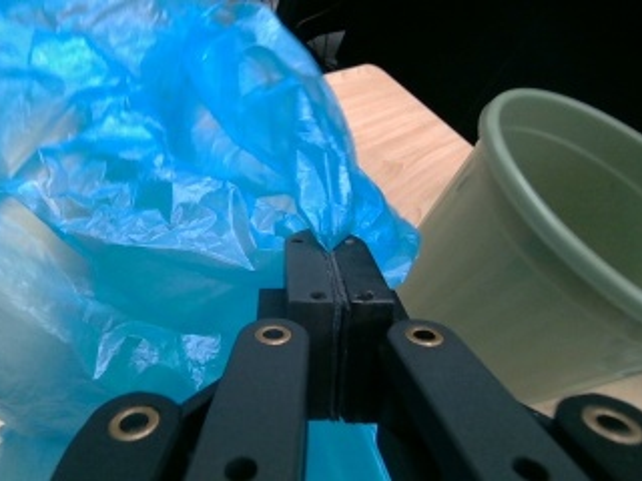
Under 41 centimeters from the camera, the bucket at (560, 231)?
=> Yes
